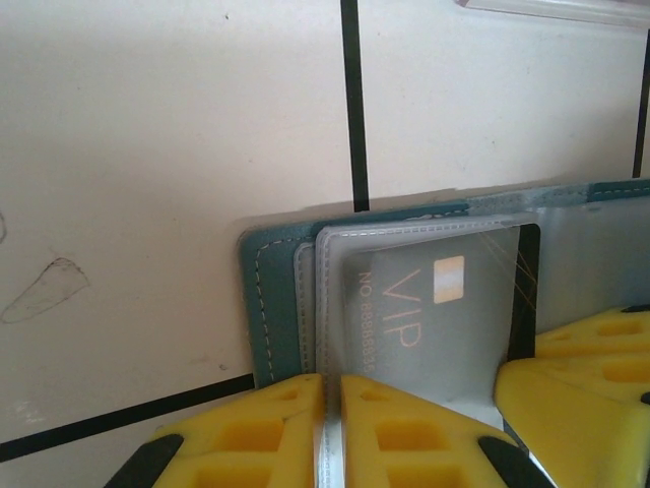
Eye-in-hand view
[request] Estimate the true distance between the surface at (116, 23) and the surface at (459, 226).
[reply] The surface at (116, 23) and the surface at (459, 226) sit about 3.2 in from each other.
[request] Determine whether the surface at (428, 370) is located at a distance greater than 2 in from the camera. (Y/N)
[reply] Y
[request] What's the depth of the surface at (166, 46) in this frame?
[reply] The surface at (166, 46) lies at roughly 2.8 in from the camera.
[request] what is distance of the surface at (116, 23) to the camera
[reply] The estimated depth of the surface at (116, 23) from the camera is 2.7 in.
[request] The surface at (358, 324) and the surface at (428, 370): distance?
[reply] The distance of the surface at (358, 324) from the surface at (428, 370) is about 1.0 in.
